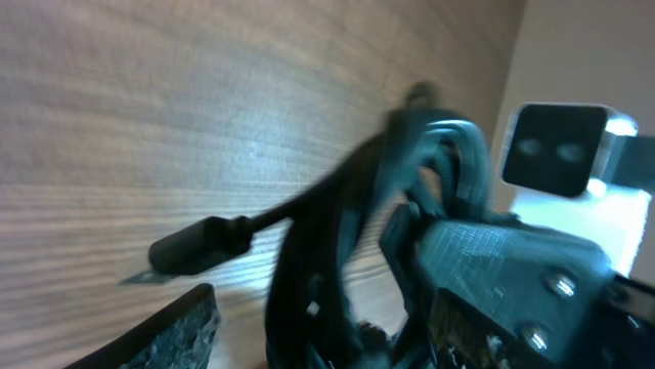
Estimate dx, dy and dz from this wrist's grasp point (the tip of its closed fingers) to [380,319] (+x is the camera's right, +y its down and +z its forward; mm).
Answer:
(89, 194, 469)

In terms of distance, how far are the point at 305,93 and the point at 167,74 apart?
0.135m

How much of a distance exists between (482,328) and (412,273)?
3.9 centimetres

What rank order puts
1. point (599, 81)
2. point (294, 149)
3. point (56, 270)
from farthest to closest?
point (599, 81), point (294, 149), point (56, 270)

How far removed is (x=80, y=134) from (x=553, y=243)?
0.260 m

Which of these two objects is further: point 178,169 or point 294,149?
point 294,149

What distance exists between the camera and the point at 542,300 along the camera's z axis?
0.397 feet

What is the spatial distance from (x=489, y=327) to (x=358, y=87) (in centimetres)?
35.3

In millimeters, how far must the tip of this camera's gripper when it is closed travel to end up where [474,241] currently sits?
54

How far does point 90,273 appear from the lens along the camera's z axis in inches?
9.06

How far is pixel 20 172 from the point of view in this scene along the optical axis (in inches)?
7.56

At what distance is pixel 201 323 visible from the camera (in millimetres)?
84

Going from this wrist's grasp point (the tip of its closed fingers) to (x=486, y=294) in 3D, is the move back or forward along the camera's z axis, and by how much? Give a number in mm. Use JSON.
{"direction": "forward", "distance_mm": 22}

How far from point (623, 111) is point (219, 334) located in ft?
2.604

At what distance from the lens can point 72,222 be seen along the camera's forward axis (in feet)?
0.707

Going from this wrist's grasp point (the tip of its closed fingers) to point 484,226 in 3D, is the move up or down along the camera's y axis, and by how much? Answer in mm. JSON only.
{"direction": "up", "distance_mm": 20}

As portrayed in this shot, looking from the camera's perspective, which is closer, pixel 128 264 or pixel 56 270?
pixel 56 270

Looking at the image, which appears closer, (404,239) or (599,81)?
(404,239)

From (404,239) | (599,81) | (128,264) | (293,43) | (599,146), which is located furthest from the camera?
(599,81)

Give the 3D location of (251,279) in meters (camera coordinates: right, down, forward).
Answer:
(-0.078, 0.095, 0.338)

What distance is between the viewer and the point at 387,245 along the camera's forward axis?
0.364ft

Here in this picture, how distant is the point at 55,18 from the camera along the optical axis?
0.618ft

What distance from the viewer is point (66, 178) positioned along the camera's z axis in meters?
0.208

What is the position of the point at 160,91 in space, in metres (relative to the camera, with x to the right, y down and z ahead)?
(-0.121, -0.067, 0.237)

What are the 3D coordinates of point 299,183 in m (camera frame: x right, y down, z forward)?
(-0.031, -0.002, 0.357)

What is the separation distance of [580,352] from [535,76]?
0.762m

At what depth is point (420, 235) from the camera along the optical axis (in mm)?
106
